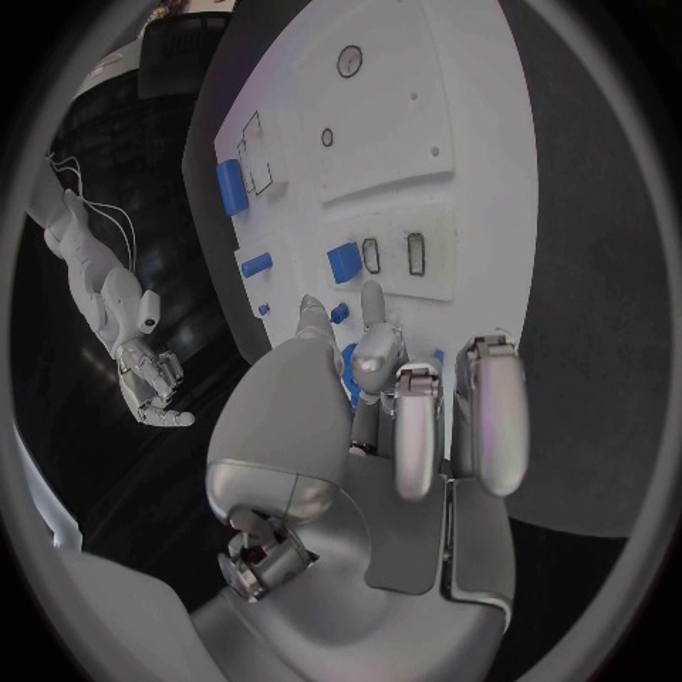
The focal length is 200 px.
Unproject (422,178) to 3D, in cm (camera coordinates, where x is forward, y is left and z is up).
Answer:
(10.0, -5.1, 8.5)

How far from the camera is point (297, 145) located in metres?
0.141

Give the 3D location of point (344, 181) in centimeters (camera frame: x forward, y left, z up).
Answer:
(12.6, 0.0, 9.8)

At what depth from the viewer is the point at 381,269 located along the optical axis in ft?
0.461

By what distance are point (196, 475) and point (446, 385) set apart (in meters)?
0.859

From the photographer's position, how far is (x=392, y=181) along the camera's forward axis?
106mm

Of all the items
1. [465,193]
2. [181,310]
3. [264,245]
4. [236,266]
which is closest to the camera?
[465,193]

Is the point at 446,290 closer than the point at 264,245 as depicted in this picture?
Yes

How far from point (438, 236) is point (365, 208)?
5.9 cm

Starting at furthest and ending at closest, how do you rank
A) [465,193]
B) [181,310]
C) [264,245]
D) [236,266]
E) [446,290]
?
[181,310] > [236,266] > [264,245] > [446,290] > [465,193]

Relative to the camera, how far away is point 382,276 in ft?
0.468

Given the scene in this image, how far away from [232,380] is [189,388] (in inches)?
10.88

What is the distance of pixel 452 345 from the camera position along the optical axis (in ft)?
0.446

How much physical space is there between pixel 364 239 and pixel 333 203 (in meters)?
0.043

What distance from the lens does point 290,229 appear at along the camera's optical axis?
0.193 meters

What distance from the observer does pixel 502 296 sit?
0.099m

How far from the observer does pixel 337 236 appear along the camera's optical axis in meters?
0.152

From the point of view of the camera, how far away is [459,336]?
129 millimetres

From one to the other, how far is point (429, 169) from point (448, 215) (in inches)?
0.97

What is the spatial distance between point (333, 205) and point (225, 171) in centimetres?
16.7

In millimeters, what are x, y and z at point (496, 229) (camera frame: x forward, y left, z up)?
(86, -92, 54)

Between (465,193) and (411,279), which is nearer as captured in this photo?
(465,193)
